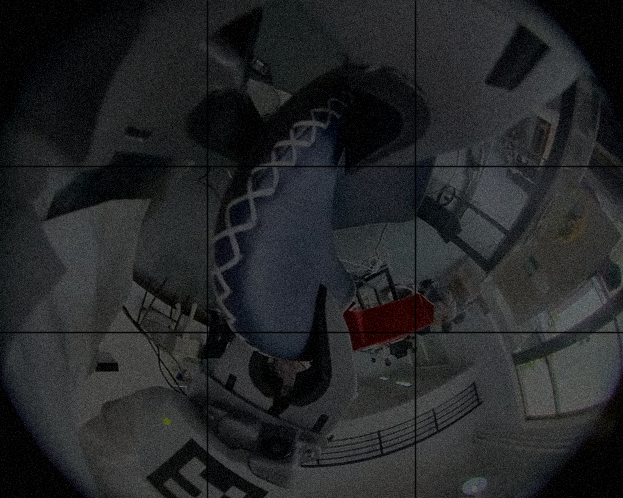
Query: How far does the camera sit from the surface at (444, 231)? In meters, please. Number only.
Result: 0.657
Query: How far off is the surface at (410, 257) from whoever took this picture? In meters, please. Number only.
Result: 1.548
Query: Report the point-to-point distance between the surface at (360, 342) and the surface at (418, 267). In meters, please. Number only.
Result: 1.453
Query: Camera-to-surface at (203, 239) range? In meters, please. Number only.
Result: 1.071
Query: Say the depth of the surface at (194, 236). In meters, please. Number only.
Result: 1.036
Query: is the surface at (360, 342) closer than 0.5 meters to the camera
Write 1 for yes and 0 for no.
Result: 0
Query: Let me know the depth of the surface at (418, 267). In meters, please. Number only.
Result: 1.775
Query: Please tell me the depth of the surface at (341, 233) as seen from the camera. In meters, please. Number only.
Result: 1.160
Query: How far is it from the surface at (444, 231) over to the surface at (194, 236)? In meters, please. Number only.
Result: 1.752
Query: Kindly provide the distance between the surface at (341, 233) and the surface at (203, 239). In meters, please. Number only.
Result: 1.132
